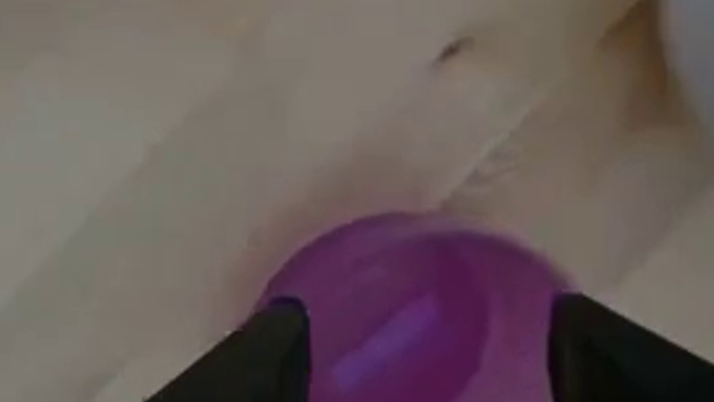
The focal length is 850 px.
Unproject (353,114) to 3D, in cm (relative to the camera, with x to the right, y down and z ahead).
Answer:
(-0.1, -2.7, 26.7)

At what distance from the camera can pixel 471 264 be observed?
0.963 ft

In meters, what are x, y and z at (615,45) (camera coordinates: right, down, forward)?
(0.089, -0.054, 0.291)

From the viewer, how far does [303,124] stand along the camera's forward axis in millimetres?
262

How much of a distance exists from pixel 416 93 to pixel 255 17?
0.190ft

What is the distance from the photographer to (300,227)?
0.899 ft

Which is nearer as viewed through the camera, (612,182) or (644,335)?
(644,335)

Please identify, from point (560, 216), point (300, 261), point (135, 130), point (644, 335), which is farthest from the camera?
point (560, 216)

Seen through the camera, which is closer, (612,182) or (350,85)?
(350,85)

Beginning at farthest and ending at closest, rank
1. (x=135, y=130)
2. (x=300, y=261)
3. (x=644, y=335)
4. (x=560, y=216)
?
(x=560, y=216), (x=300, y=261), (x=135, y=130), (x=644, y=335)

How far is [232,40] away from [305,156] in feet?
0.141

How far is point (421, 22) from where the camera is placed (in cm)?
26.4

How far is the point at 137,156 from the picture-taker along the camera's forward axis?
24.7 cm

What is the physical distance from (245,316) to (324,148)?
0.061 metres

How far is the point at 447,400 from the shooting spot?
0.307 m

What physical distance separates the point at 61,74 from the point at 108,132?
21 mm

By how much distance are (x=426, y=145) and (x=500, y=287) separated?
5.9cm

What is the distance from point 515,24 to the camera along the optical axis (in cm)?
27.5

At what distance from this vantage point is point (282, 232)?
27.2 cm

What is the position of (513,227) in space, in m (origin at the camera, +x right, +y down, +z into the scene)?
(0.056, 0.009, 0.303)

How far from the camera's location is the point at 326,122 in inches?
10.40

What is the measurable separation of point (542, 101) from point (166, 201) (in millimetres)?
129

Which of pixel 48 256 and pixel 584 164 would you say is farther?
pixel 584 164
